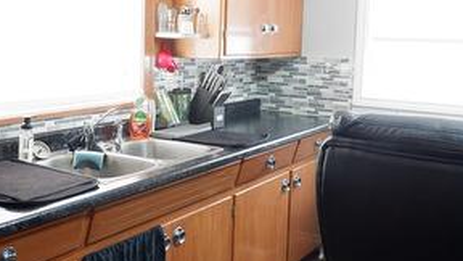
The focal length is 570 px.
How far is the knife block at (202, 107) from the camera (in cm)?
307.4
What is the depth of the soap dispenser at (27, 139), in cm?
223.2
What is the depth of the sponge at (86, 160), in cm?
231.4
